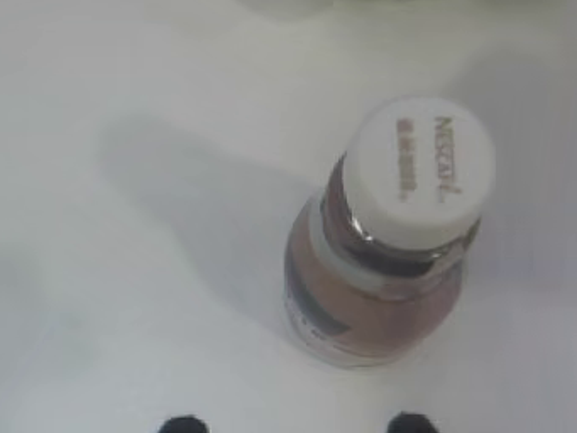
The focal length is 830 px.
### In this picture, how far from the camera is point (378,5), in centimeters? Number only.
37.4

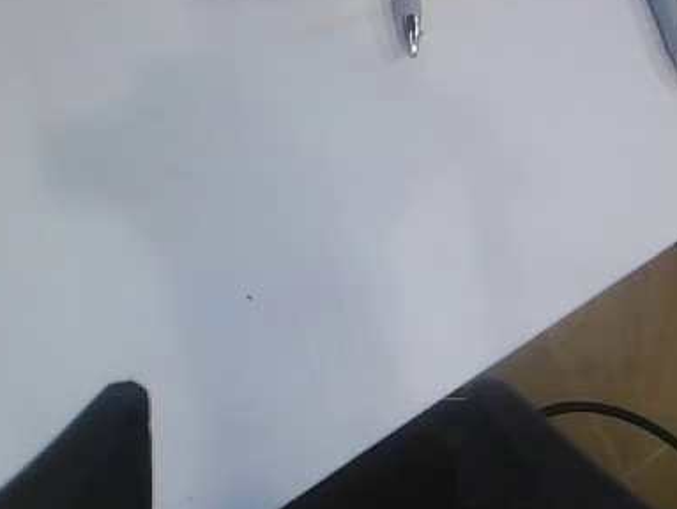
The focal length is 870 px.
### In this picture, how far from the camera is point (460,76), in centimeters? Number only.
36.4

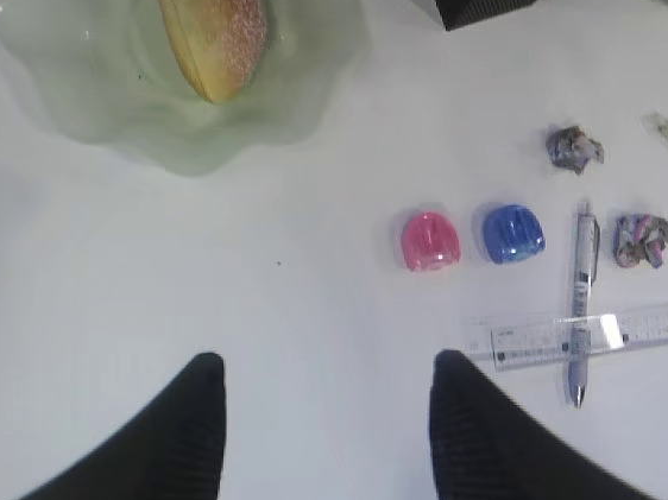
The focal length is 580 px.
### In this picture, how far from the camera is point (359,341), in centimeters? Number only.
40.1

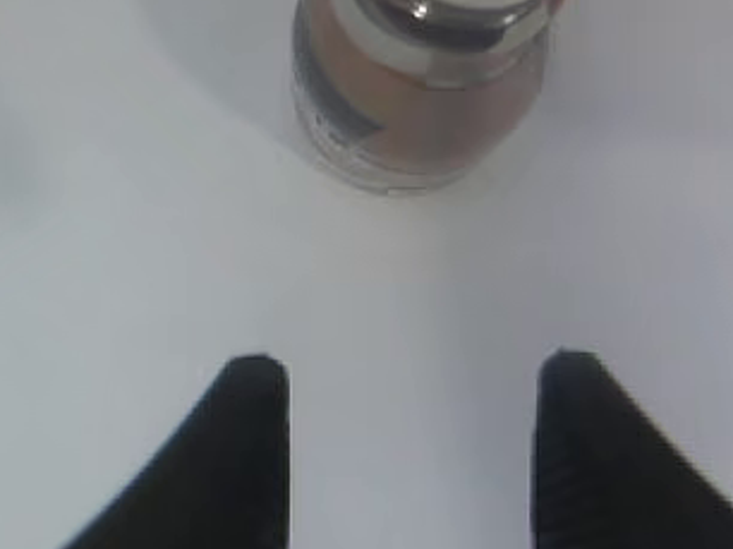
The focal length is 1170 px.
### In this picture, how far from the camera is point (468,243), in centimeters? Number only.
32.7

